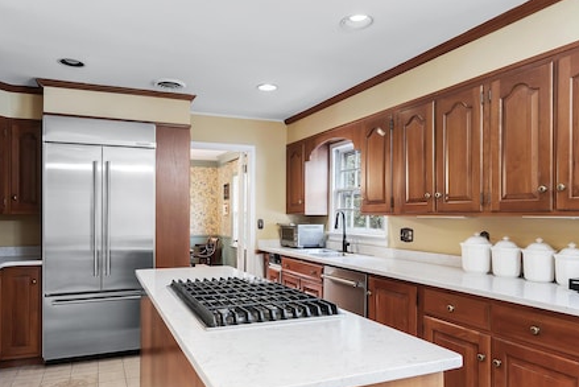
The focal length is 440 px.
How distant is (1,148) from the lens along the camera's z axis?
12.8 feet

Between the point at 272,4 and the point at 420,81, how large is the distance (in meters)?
1.36

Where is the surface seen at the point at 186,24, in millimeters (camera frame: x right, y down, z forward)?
(-645, -1049, 2733)

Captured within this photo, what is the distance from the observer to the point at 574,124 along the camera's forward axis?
7.41 feet

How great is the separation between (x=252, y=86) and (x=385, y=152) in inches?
52.9

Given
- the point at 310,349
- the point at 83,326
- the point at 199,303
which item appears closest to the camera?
the point at 310,349

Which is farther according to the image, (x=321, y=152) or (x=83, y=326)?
(x=321, y=152)

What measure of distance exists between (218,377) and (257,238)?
417 cm

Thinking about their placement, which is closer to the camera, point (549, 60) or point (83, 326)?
point (549, 60)

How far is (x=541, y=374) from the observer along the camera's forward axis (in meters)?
2.01

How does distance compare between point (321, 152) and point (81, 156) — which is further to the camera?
point (321, 152)

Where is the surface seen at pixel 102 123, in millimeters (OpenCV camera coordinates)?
(-1688, -627, 3873)

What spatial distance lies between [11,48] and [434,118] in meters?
3.05

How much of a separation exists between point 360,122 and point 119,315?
9.22 ft

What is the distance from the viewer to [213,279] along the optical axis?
92.3 inches

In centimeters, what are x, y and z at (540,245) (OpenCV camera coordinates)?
(143, 30, 255)

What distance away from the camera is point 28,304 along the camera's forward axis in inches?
145

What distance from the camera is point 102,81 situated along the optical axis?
384 cm

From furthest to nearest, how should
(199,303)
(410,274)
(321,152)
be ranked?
1. (321,152)
2. (410,274)
3. (199,303)

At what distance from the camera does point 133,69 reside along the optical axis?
140 inches

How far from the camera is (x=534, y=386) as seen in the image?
2.03 metres

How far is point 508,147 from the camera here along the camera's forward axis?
2.58 m

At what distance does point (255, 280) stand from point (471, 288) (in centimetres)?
115
